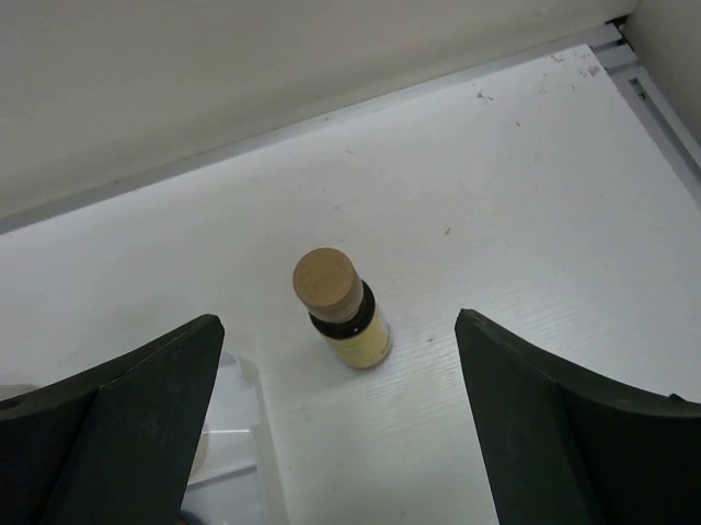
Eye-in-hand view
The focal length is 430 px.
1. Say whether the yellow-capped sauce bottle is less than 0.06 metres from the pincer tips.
Yes
